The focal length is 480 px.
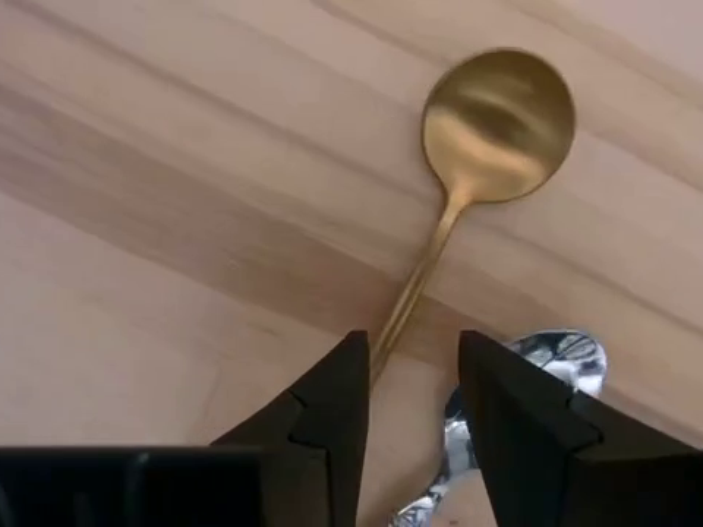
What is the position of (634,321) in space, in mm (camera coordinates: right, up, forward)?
(83, -17, 135)

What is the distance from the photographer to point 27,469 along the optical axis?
3.5cm

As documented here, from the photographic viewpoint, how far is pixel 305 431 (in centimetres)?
6.1

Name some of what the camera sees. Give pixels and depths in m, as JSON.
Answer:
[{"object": "single gold spoon", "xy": [498, 109], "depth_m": 0.127}]

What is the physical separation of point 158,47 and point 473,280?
11.2 cm

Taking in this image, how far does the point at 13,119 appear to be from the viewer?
0.139 metres

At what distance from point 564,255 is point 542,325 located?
0.070 feet

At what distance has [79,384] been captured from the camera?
14.0 centimetres

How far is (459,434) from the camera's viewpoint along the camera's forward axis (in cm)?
13.2

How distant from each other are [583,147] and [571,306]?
4.7 centimetres

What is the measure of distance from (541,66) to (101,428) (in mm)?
161

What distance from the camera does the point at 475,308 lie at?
0.136 metres

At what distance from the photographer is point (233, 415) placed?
13.9 centimetres

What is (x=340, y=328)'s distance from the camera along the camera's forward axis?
0.137 m

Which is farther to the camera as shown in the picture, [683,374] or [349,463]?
[683,374]

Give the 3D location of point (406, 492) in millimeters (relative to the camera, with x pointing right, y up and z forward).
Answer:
(16, -67, 137)

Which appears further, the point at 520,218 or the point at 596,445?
the point at 520,218
